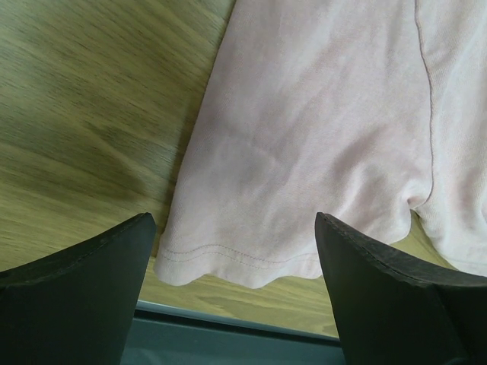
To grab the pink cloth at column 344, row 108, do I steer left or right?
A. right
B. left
A
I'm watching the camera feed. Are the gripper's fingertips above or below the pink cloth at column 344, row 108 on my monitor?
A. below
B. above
A
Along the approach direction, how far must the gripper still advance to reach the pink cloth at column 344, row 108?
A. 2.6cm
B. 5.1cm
B
